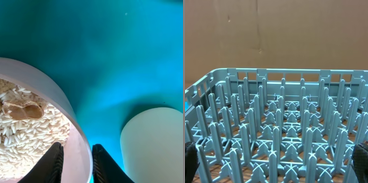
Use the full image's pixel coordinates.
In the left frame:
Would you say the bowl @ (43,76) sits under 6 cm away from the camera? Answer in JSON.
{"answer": false}

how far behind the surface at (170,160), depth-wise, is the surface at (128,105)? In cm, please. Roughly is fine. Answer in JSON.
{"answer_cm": 4}

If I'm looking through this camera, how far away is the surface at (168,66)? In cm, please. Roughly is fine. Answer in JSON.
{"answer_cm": 12}

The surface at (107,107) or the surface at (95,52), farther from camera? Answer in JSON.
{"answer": "surface at (107,107)"}

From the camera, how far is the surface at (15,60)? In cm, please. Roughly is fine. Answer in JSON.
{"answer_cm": 10}

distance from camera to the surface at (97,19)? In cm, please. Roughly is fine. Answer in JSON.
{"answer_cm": 10}

